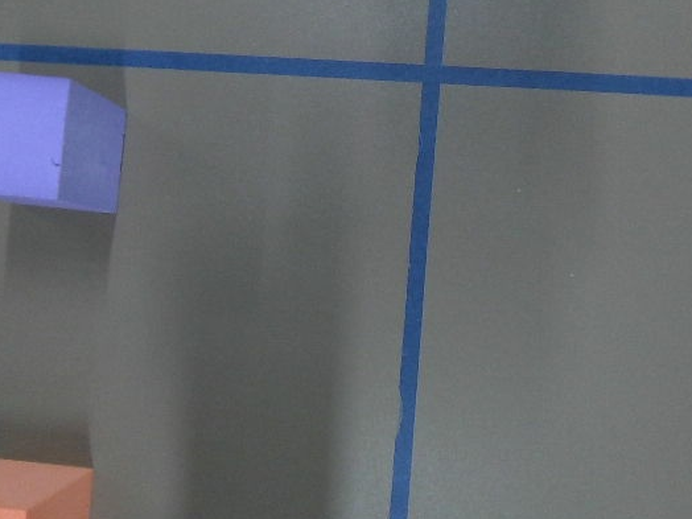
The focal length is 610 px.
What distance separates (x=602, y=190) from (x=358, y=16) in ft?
0.556

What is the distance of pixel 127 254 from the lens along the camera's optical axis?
35.9 centimetres

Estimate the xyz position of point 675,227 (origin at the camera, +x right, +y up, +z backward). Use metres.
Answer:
(0.182, 0.018, -0.329)

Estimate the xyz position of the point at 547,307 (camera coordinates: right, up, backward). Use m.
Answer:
(0.112, -0.027, -0.335)

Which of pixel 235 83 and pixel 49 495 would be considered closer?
pixel 49 495

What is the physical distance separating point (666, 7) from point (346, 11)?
7.03 inches

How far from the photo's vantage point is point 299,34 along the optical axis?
0.352 m

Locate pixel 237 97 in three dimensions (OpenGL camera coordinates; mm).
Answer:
(-62, 93, -355)

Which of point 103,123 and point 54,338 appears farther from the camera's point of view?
point 54,338

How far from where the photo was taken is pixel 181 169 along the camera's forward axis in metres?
0.357

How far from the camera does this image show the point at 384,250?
1.131 feet

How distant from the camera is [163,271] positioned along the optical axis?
35.7cm

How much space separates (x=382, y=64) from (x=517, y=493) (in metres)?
0.253

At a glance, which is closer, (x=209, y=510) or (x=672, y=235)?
(x=672, y=235)

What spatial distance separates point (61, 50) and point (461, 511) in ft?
1.155

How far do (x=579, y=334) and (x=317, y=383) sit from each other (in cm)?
14.9

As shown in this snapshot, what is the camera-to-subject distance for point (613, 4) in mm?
335

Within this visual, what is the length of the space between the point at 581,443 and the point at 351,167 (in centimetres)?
20.1

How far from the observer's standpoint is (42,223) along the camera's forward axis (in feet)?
1.195

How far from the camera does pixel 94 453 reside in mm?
358

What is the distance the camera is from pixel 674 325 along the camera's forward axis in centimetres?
32.8
